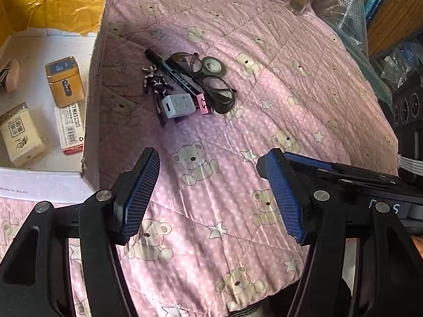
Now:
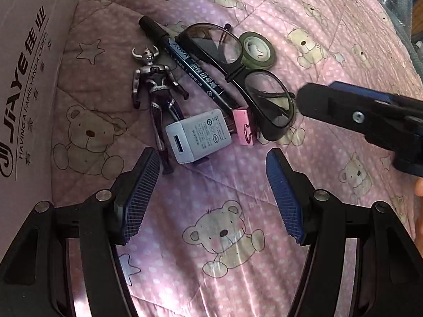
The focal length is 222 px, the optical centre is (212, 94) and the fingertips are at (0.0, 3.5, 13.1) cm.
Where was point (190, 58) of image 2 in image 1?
[174, 71]
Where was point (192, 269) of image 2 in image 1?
[175, 176]
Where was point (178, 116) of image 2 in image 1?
[168, 95]
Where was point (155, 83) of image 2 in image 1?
[155, 81]
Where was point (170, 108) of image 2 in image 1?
[163, 94]
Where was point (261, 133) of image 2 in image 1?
[213, 109]
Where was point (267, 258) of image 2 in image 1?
[221, 178]
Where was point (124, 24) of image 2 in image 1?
[136, 53]
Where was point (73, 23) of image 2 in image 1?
[105, 51]
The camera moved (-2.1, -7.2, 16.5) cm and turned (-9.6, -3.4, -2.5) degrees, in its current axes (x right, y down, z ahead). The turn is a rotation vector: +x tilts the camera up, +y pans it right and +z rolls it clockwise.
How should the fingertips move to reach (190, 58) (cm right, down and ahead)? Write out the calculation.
In image 1: (174, 71)
Lens distortion: small
Corrected for the turn = (174, 71) rotated by (9.6, 3.4, 2.5) degrees = (188, 31)
Shift in y = 31 − 58 = -27 px
Pixels from centre = 31 − 94 = -63 px
Depth = (focal length × move down − pixels from centre × move ahead) ÷ shift = (222 × (-7.2) − (-63) × 16.5) ÷ (-27) = (-1598.4 − (-1039.5)) ÷ (-27) = -558.9 ÷ (-27) = 20.7 cm
Right of the camera = (x − centre x) × depth ÷ focal length = (190 − 212) × 20.7 ÷ 222 = -2.1 cm
Down from the camera = (y − centre y) × depth ÷ focal length = (58 − 94) × 20.7 ÷ 222 = -3.4 cm
Offset = (right, down, depth) − fingertips = (-2.1, -3.4, 20.7) − (0.0, 3.5, 13.1) = (-2.1, -6.9, 7.6) cm
Is that point where the fingertips would close? no
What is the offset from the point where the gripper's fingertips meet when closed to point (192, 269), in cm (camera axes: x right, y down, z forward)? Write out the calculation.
In image 1: (175, 176)
Lens distortion: too large to triangulate
Estimated depth ≈ 12.9 cm
Right of the camera ≈ -1.5 cm
Down from the camera ≈ 13.3 cm
Offset = (right, down, depth) − fingertips = (-1.5, 13.3, 12.9) − (0.0, 3.5, 13.1) = (-1.5, 9.8, -0.2) cm
Is that point where the fingertips would close? no
